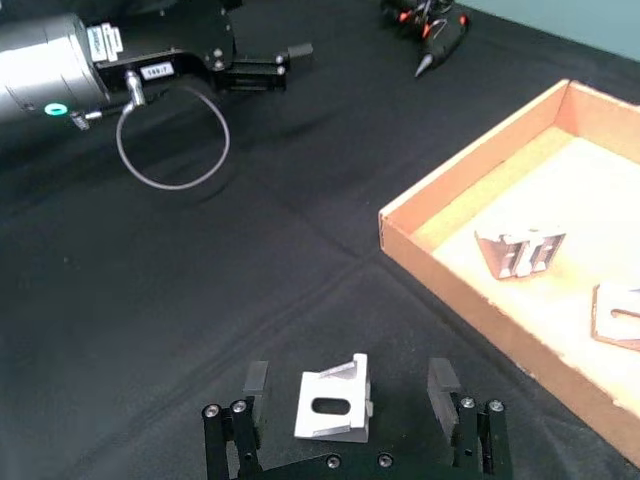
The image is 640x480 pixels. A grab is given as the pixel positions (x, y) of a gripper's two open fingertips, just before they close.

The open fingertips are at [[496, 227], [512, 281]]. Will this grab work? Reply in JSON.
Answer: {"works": true}

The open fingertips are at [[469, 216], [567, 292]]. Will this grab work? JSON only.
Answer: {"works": true}

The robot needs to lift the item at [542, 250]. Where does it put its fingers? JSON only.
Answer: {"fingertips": [[472, 268], [566, 250]]}

